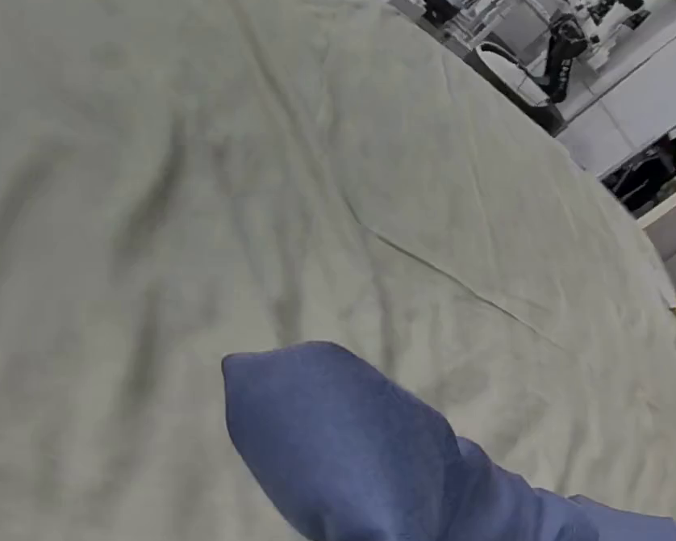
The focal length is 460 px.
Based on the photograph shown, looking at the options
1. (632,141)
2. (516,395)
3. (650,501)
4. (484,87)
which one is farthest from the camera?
(632,141)

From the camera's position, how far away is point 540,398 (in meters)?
0.341

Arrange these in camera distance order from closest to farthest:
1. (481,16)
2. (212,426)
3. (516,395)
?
(212,426) < (516,395) < (481,16)

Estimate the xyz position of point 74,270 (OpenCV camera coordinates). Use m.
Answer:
(-0.116, -0.004, 0.185)

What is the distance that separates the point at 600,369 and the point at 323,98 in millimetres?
409

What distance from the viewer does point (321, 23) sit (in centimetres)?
53.8

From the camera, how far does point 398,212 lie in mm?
366

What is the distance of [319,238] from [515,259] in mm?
259

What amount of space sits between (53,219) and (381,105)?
37.1cm

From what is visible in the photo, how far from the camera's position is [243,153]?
294 millimetres

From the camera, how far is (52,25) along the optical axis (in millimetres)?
265

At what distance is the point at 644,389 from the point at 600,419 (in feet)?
0.653

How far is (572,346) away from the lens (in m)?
0.435

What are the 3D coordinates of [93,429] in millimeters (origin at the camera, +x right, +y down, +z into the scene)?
(-94, 56, 153)

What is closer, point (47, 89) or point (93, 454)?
point (93, 454)

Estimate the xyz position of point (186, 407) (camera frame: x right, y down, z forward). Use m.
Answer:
(-0.064, 0.055, 0.180)

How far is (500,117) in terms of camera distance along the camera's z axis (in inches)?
31.85

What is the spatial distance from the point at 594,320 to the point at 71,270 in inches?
21.85

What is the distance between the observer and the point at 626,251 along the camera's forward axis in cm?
87.1

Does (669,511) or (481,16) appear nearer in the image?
(669,511)

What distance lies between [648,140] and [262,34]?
2855 millimetres

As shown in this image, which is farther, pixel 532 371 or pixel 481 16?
pixel 481 16

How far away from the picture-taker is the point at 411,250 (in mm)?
344
